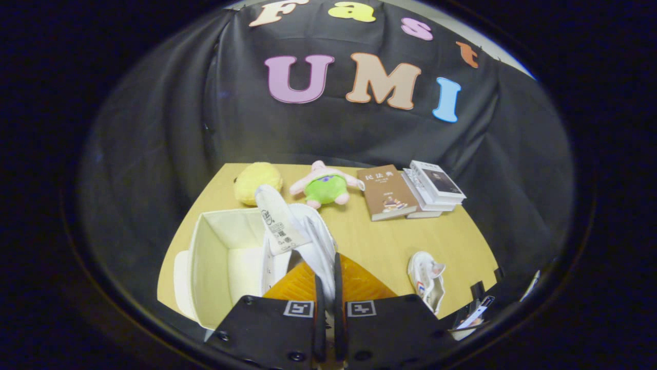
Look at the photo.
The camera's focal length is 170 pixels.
How far are the brown book @ (x=386, y=192) and the yellow plush @ (x=256, y=181) from each other?
Answer: 17 inches.
Find the distance between the brown book @ (x=386, y=192) and the camera.
Answer: 23 inches.
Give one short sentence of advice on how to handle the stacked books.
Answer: Grip the top book firmly by its edges and lift it level so the stack doesn't slide.
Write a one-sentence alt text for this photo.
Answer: A fisheye view of a gripper over a tabletop with plush toys, books, a shoe and an open bin, in front of a dark cloth with colourful letters.
Which one is more distant from the lens: the wooden table @ (x=380, y=241) or the spot @ (x=354, y=282)?
Answer: The wooden table.
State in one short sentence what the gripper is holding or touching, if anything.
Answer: The gripper appears to be holding a white object with dark lettering on it.
